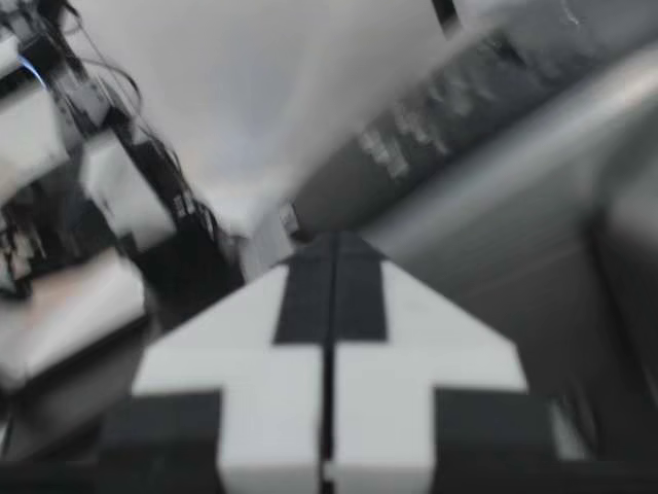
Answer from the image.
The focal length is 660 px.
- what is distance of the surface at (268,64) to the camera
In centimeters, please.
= 83.3
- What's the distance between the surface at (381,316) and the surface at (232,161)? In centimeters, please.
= 87.8
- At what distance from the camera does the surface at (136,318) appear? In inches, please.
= 34.7
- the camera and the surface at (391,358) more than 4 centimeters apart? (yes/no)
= Yes
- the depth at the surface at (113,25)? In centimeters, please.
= 80.8
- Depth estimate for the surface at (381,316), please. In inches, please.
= 3.2
